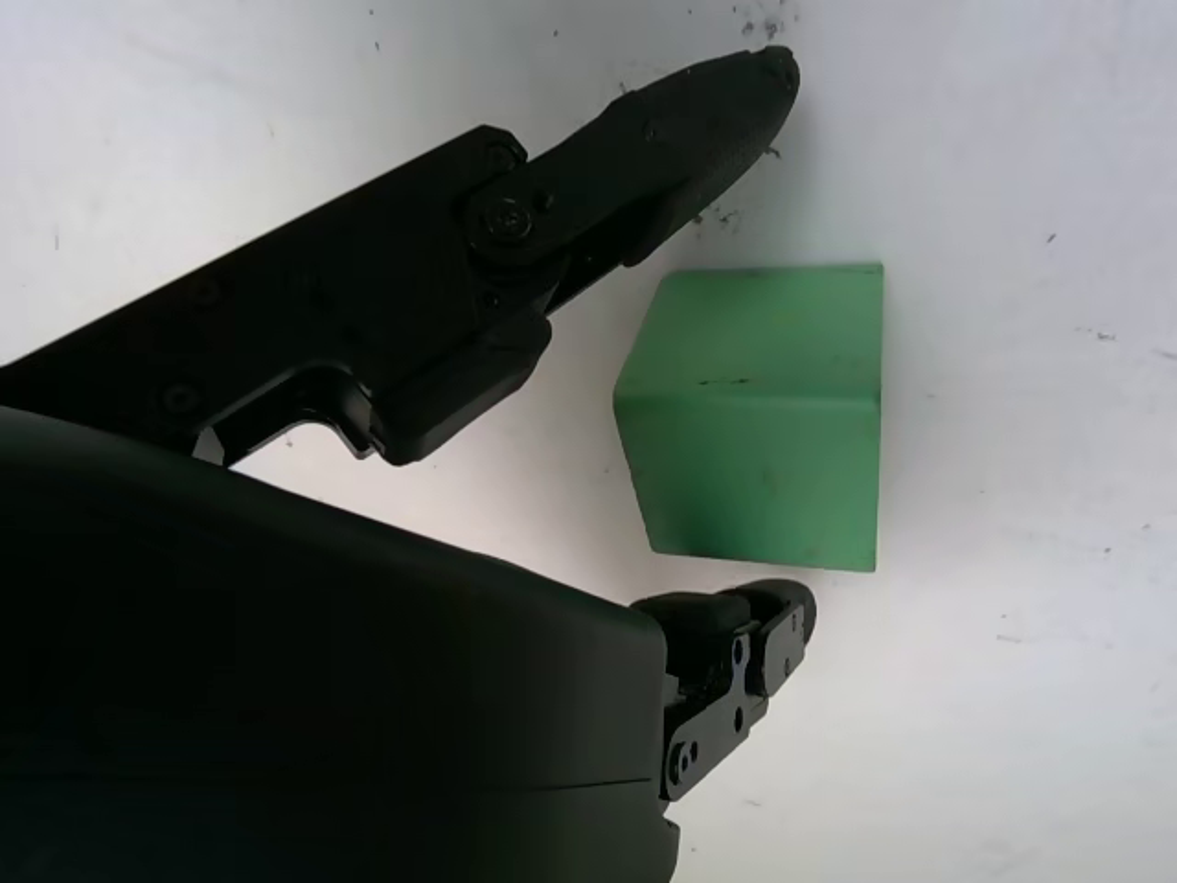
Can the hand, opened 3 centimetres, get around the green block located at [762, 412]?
no
